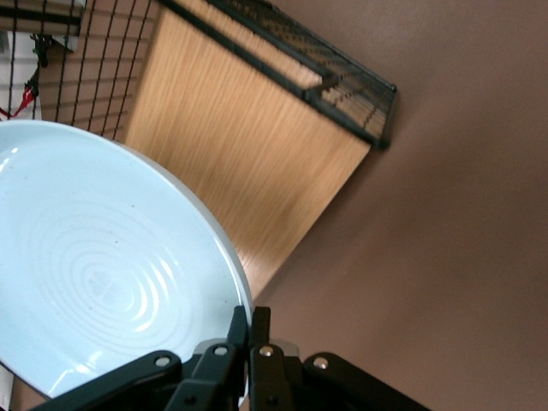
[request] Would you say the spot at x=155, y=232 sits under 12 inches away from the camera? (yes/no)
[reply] Yes.
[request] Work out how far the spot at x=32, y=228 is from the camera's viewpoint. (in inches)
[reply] Around 7.2 inches.
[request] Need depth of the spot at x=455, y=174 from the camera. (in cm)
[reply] Around 32.3 centimetres.
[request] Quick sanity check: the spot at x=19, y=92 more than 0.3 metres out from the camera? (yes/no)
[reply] Yes.
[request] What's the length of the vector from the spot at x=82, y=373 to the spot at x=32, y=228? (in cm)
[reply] Around 9.7 centimetres.
